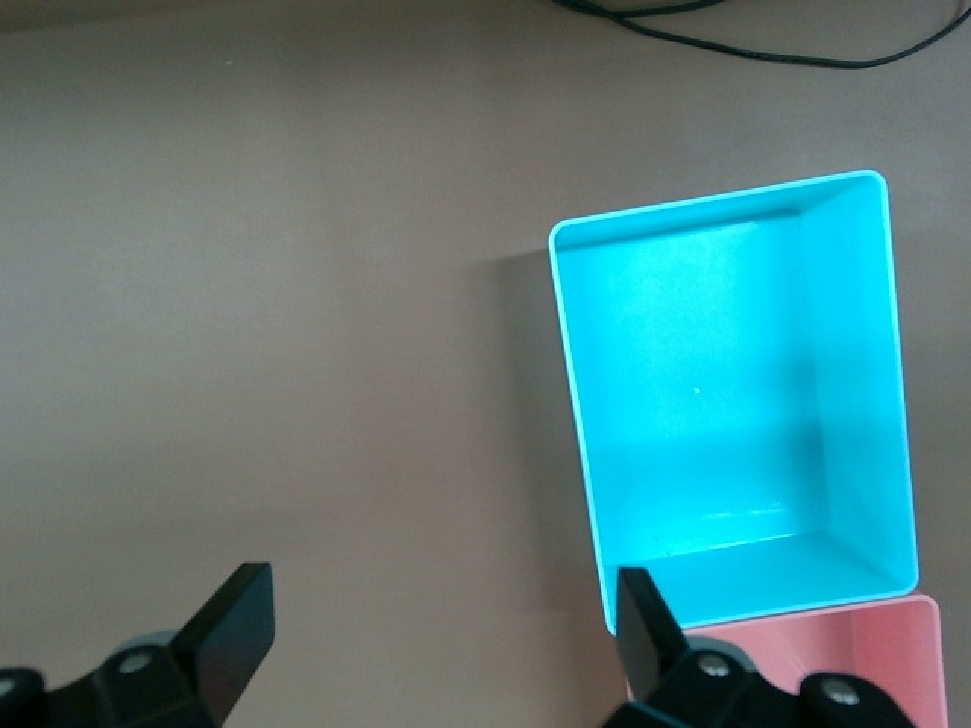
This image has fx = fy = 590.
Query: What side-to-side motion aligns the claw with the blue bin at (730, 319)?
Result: About 22.9 cm to the right, I think.
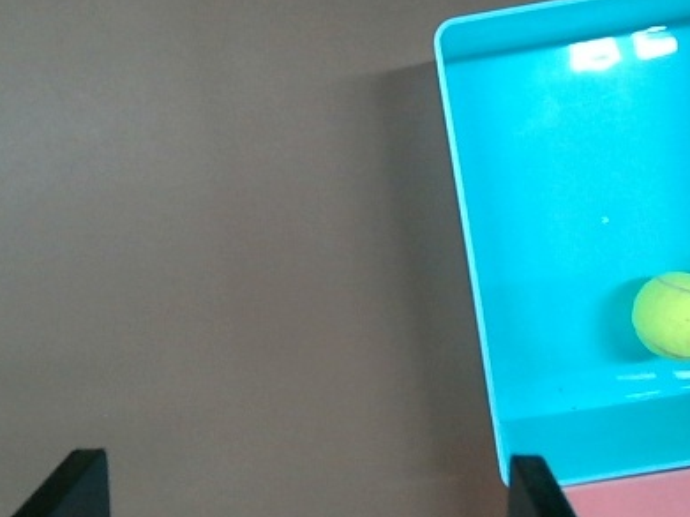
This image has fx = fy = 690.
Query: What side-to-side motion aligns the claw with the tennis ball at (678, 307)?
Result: About 24.8 cm to the right, I think.
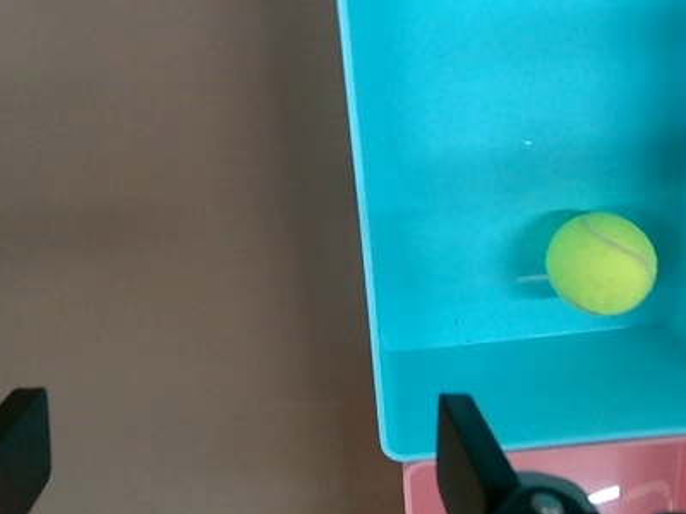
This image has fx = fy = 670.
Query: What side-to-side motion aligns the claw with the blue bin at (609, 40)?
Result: About 21.5 cm to the right, I think.
